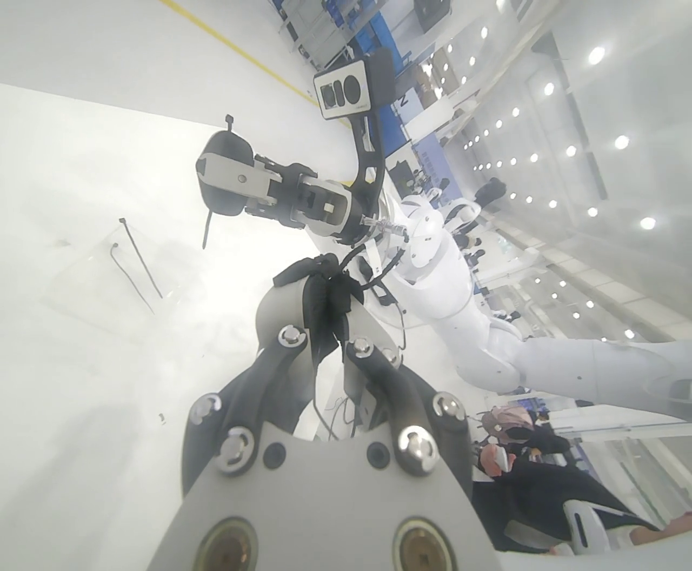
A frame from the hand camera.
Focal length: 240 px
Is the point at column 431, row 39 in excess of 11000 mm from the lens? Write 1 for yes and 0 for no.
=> 0
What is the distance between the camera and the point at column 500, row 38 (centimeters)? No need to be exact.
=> Its depth is about 493 cm.
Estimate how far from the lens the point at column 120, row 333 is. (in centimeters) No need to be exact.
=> Maybe 26 cm.
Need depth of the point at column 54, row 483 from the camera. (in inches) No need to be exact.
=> Its depth is about 7 in.
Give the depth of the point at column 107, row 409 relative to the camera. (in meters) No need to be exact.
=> About 0.23 m.
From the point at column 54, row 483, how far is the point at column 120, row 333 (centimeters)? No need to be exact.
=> Estimated: 13 cm.
